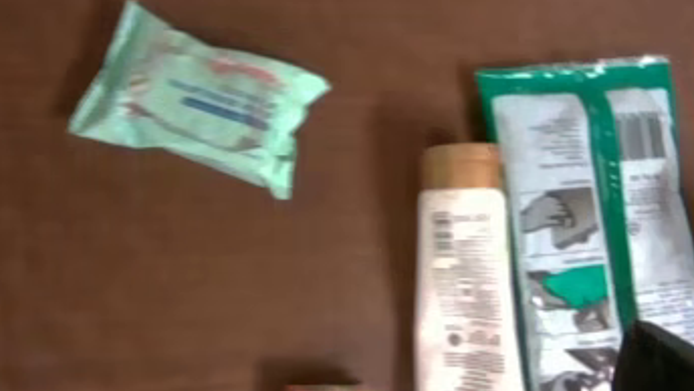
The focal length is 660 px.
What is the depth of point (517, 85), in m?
0.421
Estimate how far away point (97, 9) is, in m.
0.401
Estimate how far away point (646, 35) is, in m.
0.464
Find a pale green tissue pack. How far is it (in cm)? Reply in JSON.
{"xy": [204, 101], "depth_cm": 36.1}
